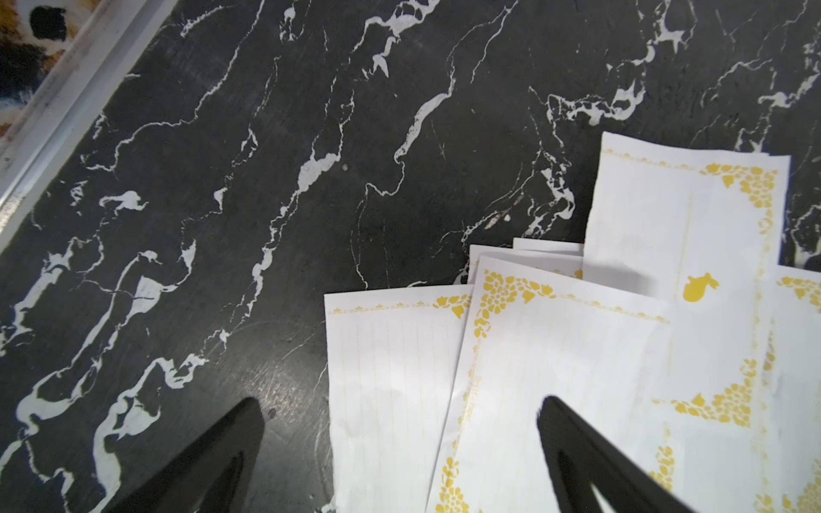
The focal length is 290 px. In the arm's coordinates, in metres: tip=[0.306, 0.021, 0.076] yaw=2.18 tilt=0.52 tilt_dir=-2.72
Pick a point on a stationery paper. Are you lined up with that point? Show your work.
Stationery paper: pixel (394, 332)
Where the gripper would land: (389, 353)
Gap right in the image ≈ 0.003 m
Gap up in the image ≈ 0.010 m
Image right, in the arm's axes = (cos(yaw), sin(yaw)) = (cos(2.18), sin(2.18)) = (-0.572, 0.820)
Image up, in the arm's axes = (-sin(yaw), cos(yaw)) = (-0.820, -0.572)
Move = gap right × image right + gap up × image up = 0.003 × (-0.572, 0.820) + 0.010 × (-0.820, -0.572) = (-0.010, -0.003) m
New position = tip + move = (0.306, 0.021) + (-0.010, -0.003) = (0.296, 0.018) m
Length of the move = √((-0.010)² + (-0.003)²) = 0.010 m
Lined up (within 0.02 m)? 0.010 < 0.02, so yes
